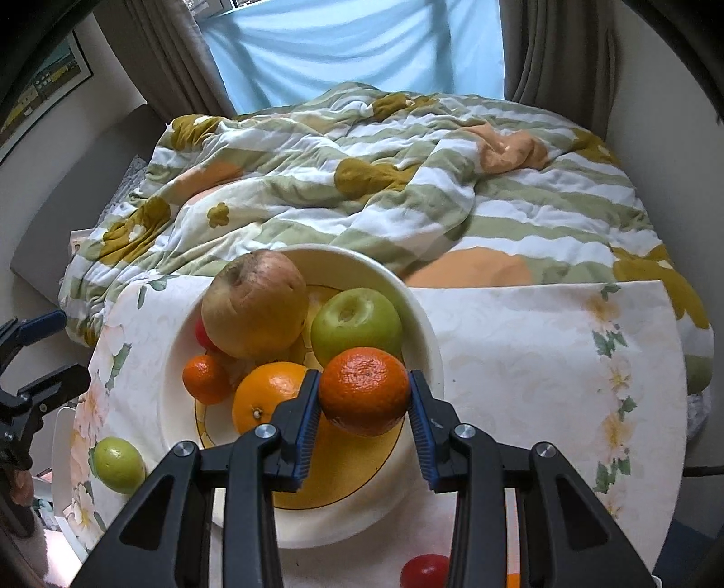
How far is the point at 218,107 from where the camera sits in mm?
954

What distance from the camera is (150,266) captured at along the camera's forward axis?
62.4 centimetres

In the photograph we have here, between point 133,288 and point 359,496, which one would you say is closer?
point 359,496

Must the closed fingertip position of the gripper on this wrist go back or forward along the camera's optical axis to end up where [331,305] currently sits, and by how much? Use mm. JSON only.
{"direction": "forward", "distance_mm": 21}

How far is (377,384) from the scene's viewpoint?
0.322 feet

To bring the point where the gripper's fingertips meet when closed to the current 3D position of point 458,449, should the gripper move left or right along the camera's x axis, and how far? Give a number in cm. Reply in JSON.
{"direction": "right", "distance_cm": 2.7}

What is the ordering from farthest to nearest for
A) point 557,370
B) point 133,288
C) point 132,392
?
1. point 133,288
2. point 132,392
3. point 557,370

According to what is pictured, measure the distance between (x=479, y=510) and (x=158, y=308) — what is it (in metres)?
0.337

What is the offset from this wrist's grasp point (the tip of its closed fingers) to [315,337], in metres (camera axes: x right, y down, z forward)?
(-0.026, -0.021, 0.018)

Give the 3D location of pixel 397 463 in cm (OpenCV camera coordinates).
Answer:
(1.8, 8.2, 13.0)

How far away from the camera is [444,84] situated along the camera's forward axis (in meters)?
0.885

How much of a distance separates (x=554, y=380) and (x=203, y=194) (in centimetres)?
82.3

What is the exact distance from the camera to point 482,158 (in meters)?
0.493

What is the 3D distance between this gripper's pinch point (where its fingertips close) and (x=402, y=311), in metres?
0.051

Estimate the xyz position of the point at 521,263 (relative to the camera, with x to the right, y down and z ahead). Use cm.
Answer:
(22.8, -6.5, 35.0)

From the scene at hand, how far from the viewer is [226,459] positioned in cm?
6.6

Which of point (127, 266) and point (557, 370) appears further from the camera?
point (127, 266)

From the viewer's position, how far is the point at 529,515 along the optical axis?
0.049 meters

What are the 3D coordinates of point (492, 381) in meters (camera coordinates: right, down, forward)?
(0.082, 0.046, 0.159)

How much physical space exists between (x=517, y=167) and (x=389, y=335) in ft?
2.016

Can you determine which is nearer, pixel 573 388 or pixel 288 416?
pixel 288 416

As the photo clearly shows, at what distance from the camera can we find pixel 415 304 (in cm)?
15.6

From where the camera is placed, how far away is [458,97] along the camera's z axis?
71.0 centimetres

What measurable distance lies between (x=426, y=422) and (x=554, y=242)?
432 mm

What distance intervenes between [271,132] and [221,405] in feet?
2.481

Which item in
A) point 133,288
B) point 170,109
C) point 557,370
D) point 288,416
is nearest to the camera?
point 288,416

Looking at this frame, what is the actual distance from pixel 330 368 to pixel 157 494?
0.078 metres
